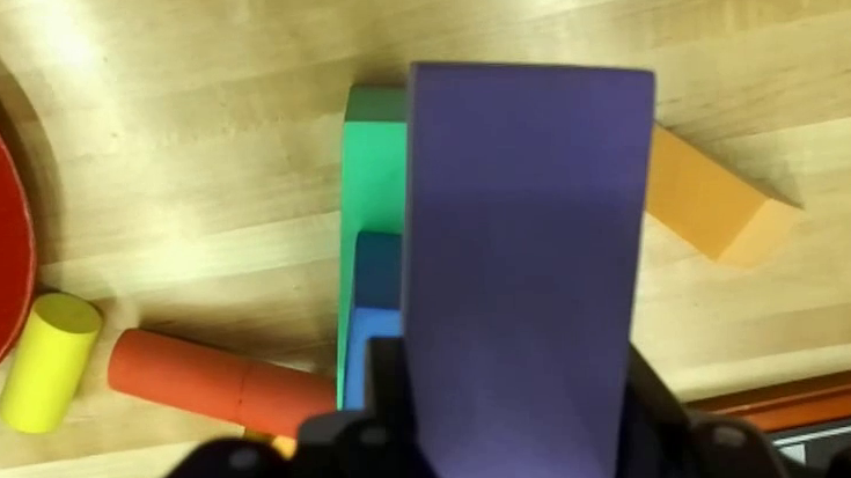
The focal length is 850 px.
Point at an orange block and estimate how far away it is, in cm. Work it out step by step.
Location: (732, 220)
Opposite edges: (686, 240), (727, 170)
Apparent span = √((727 − 686)² + (240 − 170)²) = 81 px
True span ≈ 3.7 cm
Depth = focal length × true span ÷ apparent span = 850 × 3.7 ÷ 81 = 38.8 cm
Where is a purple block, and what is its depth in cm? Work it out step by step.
Location: (530, 133)
Opposite edges: (405, 282), (633, 290)
Apparent span = √((633 − 405)² + (290 − 282)²) = 228 px
True span ≈ 3.7 cm
Depth = focal length × true span ÷ apparent span = 850 × 3.7 ÷ 228 = 13.8 cm
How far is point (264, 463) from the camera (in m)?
0.12
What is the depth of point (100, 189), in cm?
45.7
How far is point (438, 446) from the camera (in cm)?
14.7
